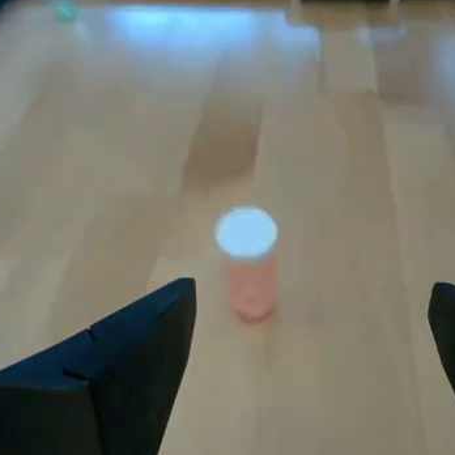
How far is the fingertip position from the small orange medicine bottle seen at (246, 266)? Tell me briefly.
My estimate: 72 mm.
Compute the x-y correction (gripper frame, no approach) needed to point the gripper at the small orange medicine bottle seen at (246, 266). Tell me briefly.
Move 23 mm to the left and 21 mm down.
